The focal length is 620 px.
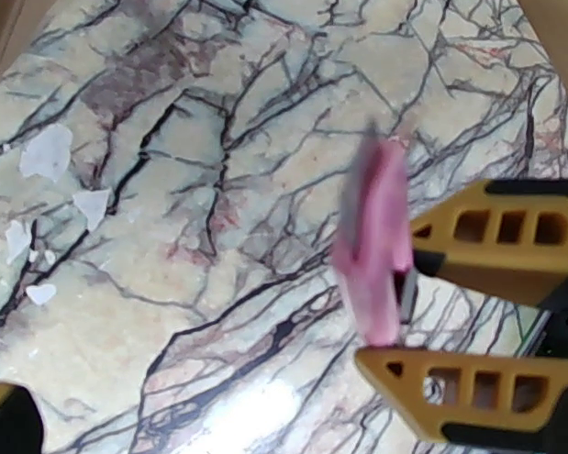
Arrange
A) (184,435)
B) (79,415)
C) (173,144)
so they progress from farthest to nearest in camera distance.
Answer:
(173,144)
(184,435)
(79,415)

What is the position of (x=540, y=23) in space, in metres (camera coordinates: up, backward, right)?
(0.233, -0.653, 0.305)

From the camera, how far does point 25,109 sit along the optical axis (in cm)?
30.6

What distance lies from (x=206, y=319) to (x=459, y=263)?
205 millimetres

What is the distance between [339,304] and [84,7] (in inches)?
9.65

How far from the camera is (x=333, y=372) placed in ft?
1.28

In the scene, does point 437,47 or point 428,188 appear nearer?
point 428,188

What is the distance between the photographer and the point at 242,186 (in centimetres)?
37.5

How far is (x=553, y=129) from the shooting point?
590 millimetres

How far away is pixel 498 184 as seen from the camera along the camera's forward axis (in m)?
0.17

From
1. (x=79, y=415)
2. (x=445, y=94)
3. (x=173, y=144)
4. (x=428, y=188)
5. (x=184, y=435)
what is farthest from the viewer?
(x=445, y=94)

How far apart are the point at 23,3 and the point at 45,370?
0.18m

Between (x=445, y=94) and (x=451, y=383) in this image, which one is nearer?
(x=451, y=383)

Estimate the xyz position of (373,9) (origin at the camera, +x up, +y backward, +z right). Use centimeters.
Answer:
(17.2, -46.6, 7.2)

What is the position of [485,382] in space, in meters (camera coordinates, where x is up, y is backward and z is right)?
(-0.043, -0.154, 0.053)

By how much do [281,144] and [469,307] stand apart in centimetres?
20.6

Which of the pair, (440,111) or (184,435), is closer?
(184,435)

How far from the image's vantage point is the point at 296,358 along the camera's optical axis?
37.7 centimetres

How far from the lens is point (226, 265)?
0.36 m

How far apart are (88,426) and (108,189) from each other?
5.13 inches

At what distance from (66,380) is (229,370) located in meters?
0.10

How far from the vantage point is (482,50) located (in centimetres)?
54.1

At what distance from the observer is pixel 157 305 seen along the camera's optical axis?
1.092ft
